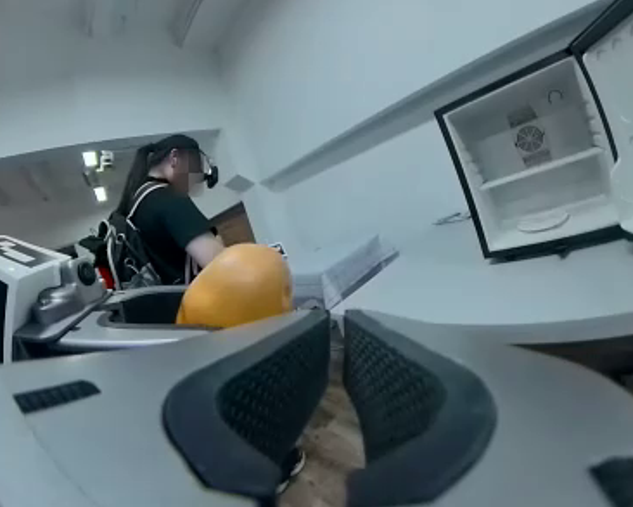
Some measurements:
depth from camera for point <165, 2>
Roughly is fine. Tell me briefly. Answer: 1.6 metres.
Please compare point <153, 87> and point <388, 154> and say which is nearer to the camera. Tell me briefly. Answer: That's point <388, 154>.
What's the distance from my viewpoint to point <358, 229>? Roughly is fine. Tell me briefly. Answer: Point <358, 229> sits about 1.9 metres away.
I need to know which of point <294, 225> and point <329, 160> is farther from the camera. Tell me briefly. Answer: I think point <294, 225>.
Please tell me the depth of point <386, 163> as seen from the camera. Roughly is fine. Tell me briefly. Answer: It's roughly 1.6 metres from the lens.
